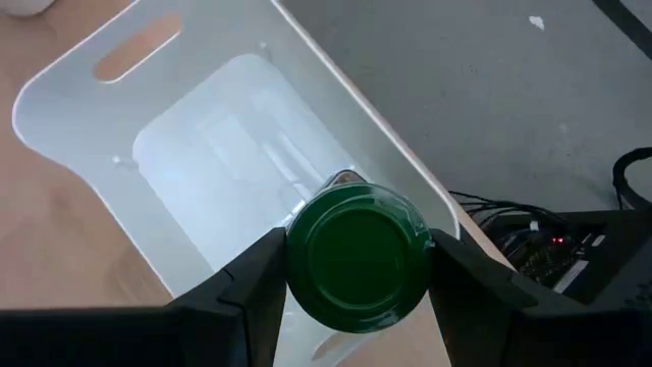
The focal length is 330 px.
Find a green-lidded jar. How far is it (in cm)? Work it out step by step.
Pixel: (359, 234)
Endpoints: (358, 184), (358, 332)
Size in the image = 332 − 184 = 148 px
True size ≈ 4.4 cm
Depth = focal length × true size ÷ size in the image = 330 × 4.4 ÷ 148 = 9.8 cm
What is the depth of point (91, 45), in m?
0.164
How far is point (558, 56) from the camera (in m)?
1.095
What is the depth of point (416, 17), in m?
1.118
